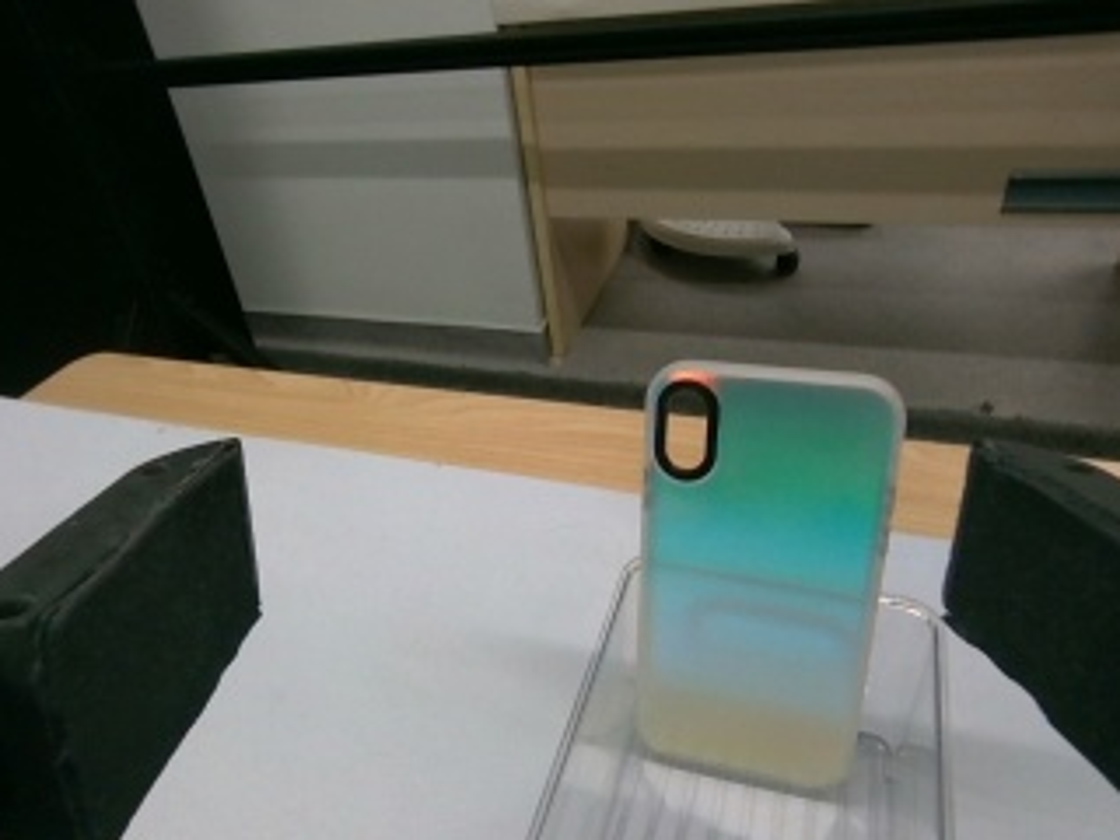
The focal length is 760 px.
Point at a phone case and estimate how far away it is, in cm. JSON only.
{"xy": [768, 491], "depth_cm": 23.0}
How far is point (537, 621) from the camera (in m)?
0.34
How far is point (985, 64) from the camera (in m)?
1.10
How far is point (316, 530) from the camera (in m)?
0.41
